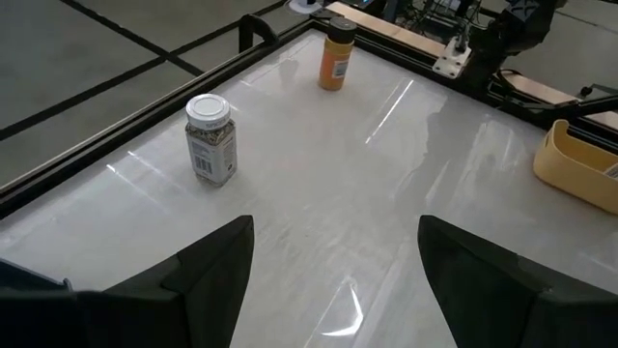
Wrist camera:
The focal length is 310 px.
Q: Someone behind the camera has a finger on the orange jar at <342, 27>. Should I tell them to slide it right or left to reach the white-lidded spice jar at <210, 127>?
A: Left
Q: After a 90-degree counterclockwise rotation of the image, is the white-lidded spice jar at <210, 127> positioned above or below the orange jar at <342, 27>?
A: Below
Q: Nudging the yellow tray at <575, 165> so it sits nearer the image's vertical centre line means moving it which way, right or left?
A: Left
